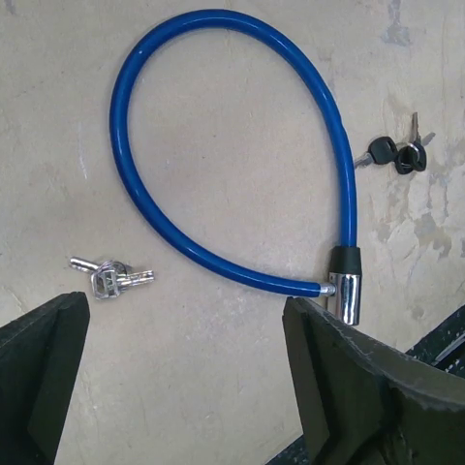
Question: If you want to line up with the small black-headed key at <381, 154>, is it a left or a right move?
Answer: right

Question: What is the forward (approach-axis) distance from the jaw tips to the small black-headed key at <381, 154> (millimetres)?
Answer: 197

